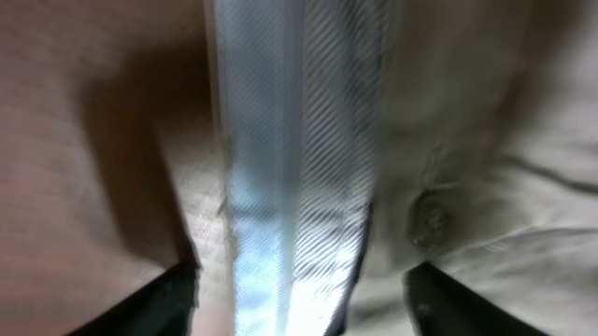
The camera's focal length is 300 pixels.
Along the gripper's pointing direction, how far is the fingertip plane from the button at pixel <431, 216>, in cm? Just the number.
1.1
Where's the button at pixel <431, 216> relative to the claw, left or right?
right
